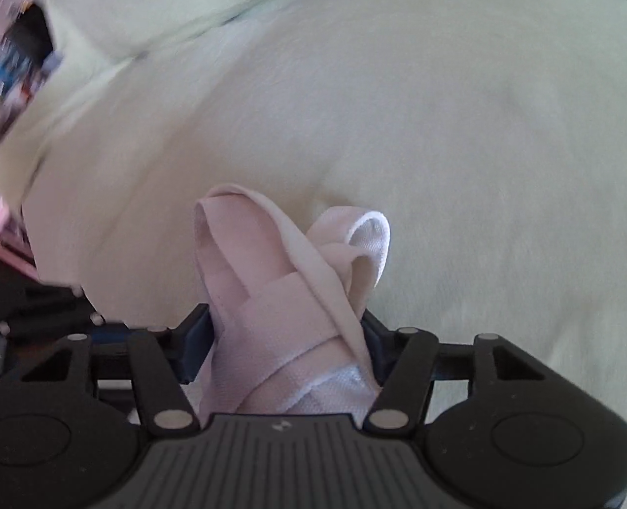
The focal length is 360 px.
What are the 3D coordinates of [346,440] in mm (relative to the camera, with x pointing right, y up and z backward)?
(6, -30, -55)

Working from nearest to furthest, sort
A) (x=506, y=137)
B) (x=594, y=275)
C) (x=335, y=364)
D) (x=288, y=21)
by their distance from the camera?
(x=335, y=364), (x=594, y=275), (x=506, y=137), (x=288, y=21)

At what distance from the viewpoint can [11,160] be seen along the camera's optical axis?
2.877 ft

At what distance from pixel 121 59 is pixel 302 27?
662mm

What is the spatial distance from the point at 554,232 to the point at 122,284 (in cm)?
44.1

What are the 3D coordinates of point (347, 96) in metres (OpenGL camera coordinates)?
(0.036, 0.154, -0.343)

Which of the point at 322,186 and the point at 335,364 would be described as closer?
the point at 335,364

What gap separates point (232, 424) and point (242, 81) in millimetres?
509

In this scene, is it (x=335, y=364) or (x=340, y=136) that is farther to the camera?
(x=340, y=136)

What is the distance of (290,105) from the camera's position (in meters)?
0.387

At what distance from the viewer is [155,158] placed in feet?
1.688

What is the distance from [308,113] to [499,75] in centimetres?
19.5

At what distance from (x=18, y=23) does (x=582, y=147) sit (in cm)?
287.0

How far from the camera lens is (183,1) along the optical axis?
50.2 cm

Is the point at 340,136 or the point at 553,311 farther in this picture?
the point at 340,136

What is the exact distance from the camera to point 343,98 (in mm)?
344

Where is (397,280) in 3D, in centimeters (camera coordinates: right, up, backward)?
(5.5, -1.7, -24.0)

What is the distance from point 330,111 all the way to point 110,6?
660 mm

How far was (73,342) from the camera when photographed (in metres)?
0.078

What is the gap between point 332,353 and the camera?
110mm

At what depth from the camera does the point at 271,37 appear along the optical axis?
0.495 m

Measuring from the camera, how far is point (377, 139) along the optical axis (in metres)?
0.299

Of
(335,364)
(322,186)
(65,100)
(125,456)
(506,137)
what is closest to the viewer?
(125,456)
